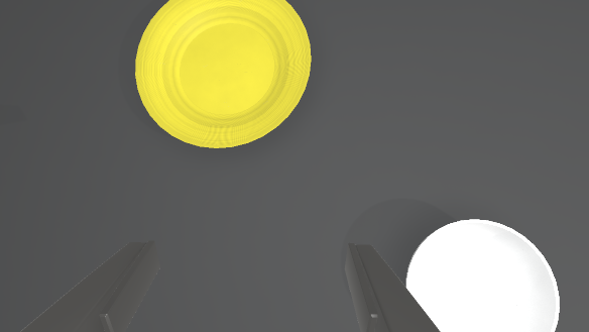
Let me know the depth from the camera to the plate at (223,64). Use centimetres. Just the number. 33.7
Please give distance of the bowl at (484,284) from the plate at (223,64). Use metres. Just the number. 0.383
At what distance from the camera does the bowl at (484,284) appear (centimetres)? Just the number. 29.2
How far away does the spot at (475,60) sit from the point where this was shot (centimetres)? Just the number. 32.3
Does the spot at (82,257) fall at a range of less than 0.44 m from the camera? Yes
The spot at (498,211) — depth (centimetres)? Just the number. 30.3
